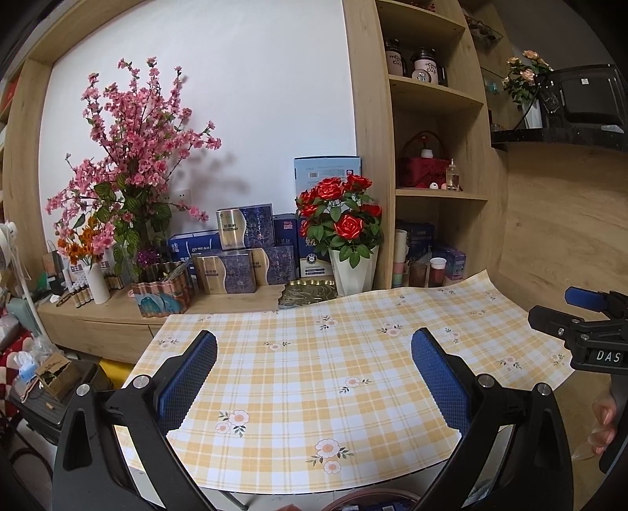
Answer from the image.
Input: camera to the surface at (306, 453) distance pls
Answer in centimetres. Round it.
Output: Approximately 30 centimetres.
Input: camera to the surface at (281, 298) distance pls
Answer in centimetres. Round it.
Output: Approximately 87 centimetres.
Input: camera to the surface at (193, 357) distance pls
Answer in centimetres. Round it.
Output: Approximately 8 centimetres.
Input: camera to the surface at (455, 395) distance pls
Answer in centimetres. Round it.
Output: Approximately 6 centimetres.
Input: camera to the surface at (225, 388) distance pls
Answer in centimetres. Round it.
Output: Approximately 44 centimetres.
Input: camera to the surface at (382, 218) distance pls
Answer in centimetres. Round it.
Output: Approximately 77 centimetres.
